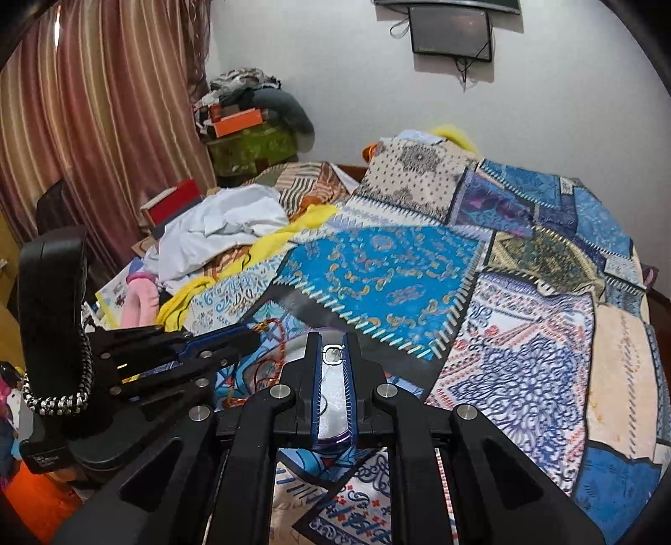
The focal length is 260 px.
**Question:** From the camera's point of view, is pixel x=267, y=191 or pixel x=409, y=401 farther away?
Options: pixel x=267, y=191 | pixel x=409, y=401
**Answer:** pixel x=267, y=191

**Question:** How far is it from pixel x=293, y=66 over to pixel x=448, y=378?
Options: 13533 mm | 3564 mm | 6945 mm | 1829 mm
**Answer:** 1829 mm

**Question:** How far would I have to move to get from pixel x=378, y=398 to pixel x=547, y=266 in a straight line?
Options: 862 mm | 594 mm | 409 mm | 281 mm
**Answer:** 409 mm

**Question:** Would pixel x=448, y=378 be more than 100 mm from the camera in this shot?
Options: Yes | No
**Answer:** Yes

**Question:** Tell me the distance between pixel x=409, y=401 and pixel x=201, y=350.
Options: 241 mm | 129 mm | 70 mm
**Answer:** 129 mm

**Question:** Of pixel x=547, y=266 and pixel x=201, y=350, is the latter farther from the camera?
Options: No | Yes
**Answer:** No

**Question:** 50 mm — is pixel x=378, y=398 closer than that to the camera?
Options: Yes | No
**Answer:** No

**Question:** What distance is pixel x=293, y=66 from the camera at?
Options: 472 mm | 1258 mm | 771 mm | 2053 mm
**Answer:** 1258 mm

